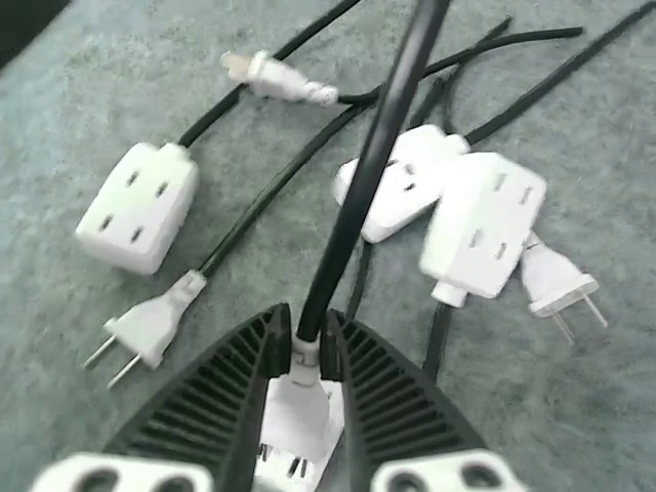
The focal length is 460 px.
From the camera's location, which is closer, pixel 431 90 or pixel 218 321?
pixel 218 321

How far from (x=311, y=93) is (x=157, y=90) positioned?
8.7 cm

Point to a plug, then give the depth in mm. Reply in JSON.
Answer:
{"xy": [302, 388], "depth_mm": 133}

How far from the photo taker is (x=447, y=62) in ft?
0.747

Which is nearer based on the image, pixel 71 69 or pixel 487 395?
pixel 487 395

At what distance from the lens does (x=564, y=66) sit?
0.222m

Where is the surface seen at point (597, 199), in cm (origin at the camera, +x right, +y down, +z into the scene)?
(11.0, -2.0, 19.6)

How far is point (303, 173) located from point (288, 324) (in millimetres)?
104

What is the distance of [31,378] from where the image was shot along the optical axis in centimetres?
18.9

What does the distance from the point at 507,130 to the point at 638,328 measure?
0.099m

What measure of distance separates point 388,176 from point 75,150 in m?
0.161

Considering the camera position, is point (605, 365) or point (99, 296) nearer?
point (605, 365)

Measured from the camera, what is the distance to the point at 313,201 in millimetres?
208

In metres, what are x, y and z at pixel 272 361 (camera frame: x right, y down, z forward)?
(-0.016, 0.029, 0.115)

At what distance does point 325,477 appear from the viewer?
6.49 inches

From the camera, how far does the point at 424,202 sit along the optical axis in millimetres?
177

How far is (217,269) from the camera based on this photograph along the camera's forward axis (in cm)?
20.0

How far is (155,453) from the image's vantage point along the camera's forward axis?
0.079m
